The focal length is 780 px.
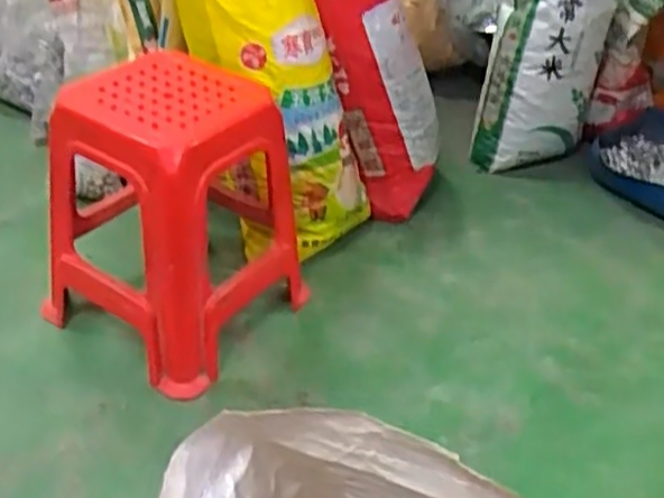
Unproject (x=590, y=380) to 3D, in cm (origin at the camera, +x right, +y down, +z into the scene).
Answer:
(55.0, 28.0, 164.0)

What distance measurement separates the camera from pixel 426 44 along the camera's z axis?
2.750m

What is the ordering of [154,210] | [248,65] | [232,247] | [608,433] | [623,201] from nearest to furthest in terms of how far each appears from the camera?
[154,210] → [608,433] → [248,65] → [232,247] → [623,201]

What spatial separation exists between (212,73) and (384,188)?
0.620 meters

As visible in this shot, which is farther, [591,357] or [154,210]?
[591,357]

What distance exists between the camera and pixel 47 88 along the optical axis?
228.5 centimetres

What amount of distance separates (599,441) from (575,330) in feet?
1.130

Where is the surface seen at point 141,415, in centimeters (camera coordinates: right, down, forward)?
(-34.5, 30.3, 142.9)

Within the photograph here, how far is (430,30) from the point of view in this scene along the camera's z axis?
2736 millimetres

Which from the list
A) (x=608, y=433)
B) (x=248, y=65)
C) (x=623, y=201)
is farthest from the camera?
(x=623, y=201)

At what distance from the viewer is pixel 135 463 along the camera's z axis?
1354mm

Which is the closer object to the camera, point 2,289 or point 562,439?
point 562,439

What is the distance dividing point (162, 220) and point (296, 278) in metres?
0.454

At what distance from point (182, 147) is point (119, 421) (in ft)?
1.661

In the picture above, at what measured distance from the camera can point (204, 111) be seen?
1.397 meters

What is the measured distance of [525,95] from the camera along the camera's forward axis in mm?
2181

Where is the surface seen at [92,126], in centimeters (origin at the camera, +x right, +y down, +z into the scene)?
(-41.4, -21.3, 136.5)

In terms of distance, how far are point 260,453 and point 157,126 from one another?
2.954 feet

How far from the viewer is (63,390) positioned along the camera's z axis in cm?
147.2

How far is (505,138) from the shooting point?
2.258 m

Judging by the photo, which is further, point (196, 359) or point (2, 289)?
point (2, 289)

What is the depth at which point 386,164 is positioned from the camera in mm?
2001

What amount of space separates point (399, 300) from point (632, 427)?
57.7 centimetres
